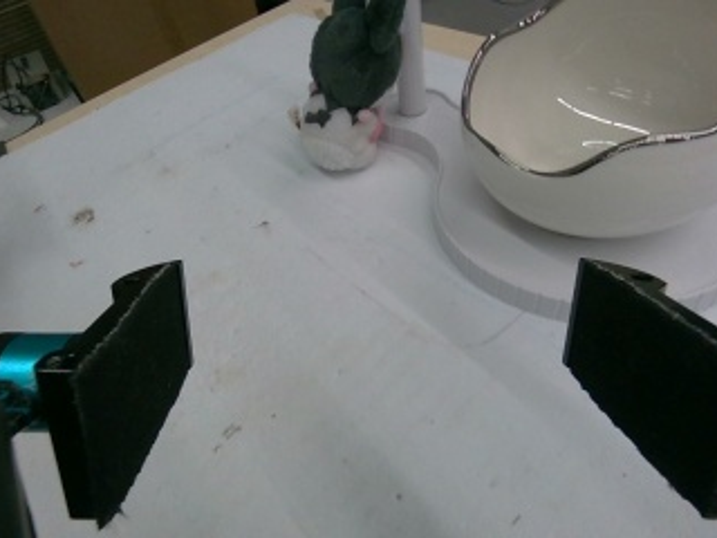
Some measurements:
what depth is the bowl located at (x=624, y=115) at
27.8 cm or so.
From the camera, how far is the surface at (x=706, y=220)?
I'd say 25.7 cm.
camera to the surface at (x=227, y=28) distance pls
About 180.2 cm from the camera.
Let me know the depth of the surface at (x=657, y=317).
8.1 cm or so.
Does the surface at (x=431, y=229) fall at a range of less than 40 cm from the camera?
yes
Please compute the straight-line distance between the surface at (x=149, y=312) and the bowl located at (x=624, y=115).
Estimated: 28.4 cm.
